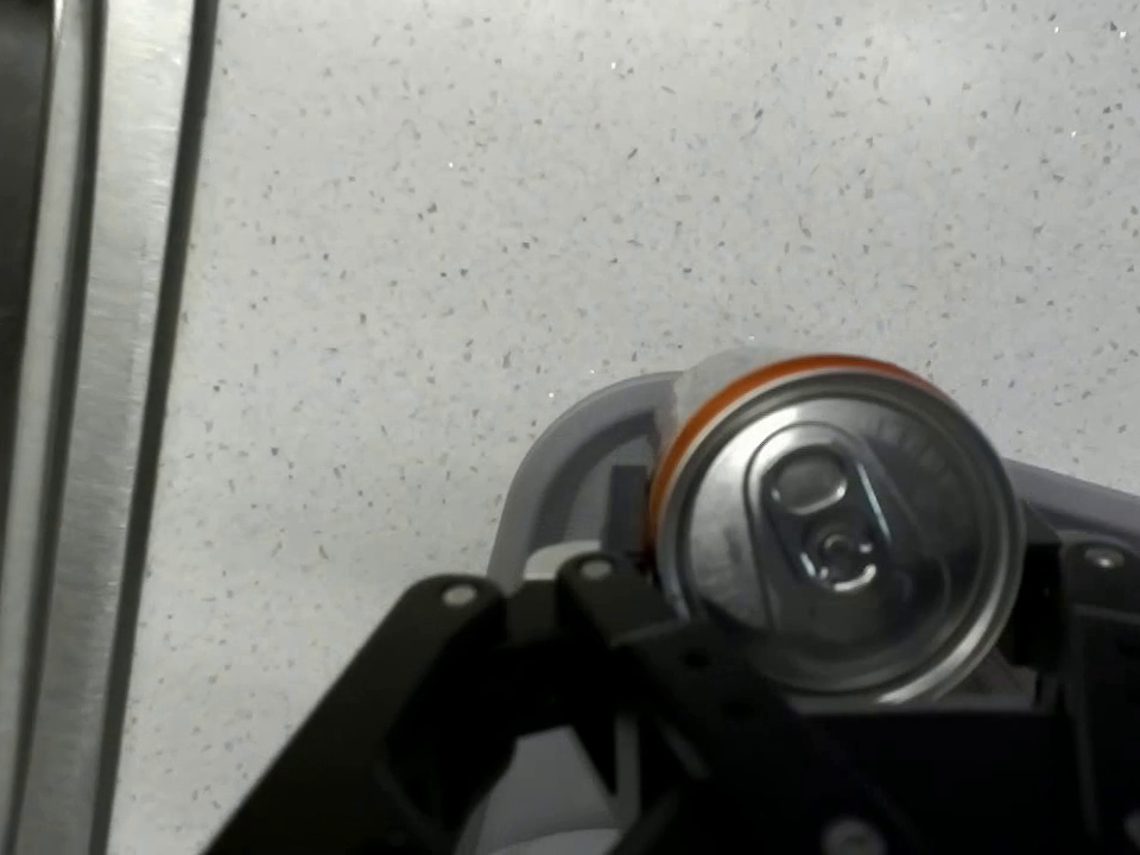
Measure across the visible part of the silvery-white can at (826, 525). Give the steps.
Actual span: about 5.8 cm
Edge pixels: (650, 512), (1024, 540)
Span in pixels = sqrt((1024 - 650)^2 + (540 - 512)^2) = 375 px
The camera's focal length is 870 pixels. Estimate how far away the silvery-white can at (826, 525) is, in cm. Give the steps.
Depth = focal length * actual span / span in pixels = 870 * 5.8 / 375 = 13.5 cm
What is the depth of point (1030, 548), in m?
0.134
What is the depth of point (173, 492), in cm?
28.6
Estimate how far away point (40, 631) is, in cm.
29.0
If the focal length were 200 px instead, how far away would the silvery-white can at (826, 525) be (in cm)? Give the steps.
Depth = focal length * actual span / span in pixels = 200 * 5.8 / 375 = 3.1 cm
